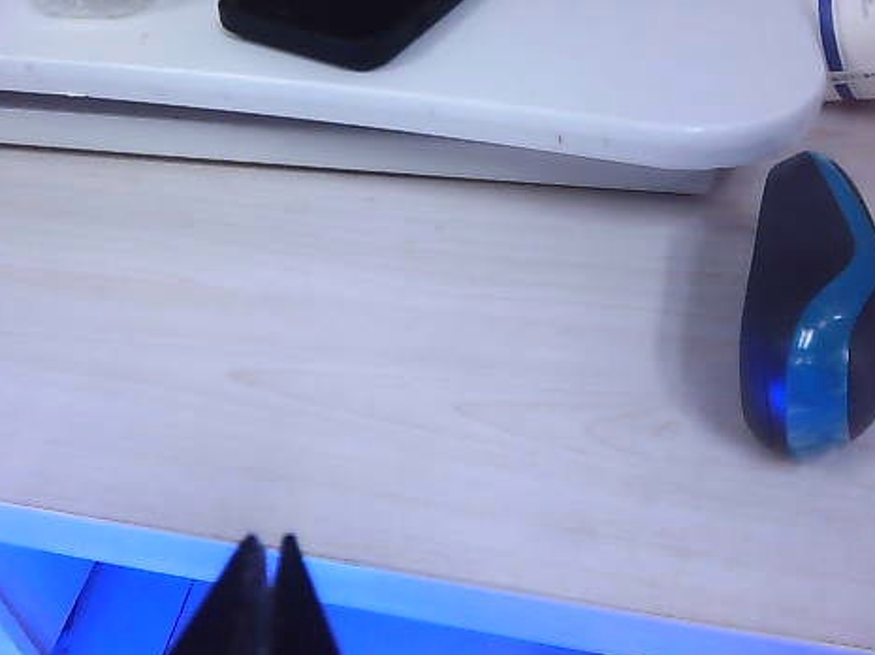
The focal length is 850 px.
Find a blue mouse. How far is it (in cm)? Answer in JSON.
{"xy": [823, 313], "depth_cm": 21.9}
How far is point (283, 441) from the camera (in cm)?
26.6
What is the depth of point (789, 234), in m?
0.245
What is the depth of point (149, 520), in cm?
24.9
